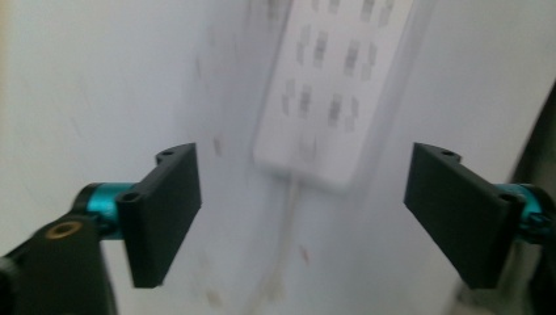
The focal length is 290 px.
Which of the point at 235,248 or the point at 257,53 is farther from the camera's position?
the point at 235,248

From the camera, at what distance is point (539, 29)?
22.7 cm

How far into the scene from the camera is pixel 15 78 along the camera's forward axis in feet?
0.940

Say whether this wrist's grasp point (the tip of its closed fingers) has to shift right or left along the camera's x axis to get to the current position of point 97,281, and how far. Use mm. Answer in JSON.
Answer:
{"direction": "left", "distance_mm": 42}

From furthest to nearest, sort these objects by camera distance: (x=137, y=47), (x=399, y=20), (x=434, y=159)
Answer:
1. (x=137, y=47)
2. (x=399, y=20)
3. (x=434, y=159)

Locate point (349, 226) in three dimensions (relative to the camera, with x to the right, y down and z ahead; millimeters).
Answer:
(68, 65, 270)

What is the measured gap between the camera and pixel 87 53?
0.895 feet

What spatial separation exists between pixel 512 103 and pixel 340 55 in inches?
5.98

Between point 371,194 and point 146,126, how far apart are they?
225 mm

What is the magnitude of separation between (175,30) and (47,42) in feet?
0.432

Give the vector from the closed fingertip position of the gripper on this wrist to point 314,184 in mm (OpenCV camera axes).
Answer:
(24, 23, 156)

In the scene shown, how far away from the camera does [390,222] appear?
26.5 cm

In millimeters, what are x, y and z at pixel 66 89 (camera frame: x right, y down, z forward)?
(-212, -68, 282)

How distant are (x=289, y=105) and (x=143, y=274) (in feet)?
0.581

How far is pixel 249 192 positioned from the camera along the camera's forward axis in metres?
0.276

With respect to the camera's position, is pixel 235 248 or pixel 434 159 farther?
pixel 235 248

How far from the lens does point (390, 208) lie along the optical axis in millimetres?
263

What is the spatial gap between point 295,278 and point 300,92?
184mm

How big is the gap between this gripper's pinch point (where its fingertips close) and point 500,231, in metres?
0.064

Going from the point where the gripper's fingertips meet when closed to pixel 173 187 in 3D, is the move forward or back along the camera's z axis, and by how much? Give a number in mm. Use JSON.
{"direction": "back", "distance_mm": 24}

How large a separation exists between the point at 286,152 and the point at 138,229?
0.564 ft

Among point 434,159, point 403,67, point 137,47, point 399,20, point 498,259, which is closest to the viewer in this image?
point 498,259

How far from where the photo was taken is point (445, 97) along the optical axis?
0.241 metres

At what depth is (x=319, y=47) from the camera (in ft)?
0.725

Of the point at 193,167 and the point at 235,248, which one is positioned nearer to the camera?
the point at 193,167

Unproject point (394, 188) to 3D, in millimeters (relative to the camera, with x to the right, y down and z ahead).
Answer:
(105, 28, 259)

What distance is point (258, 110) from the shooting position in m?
0.261
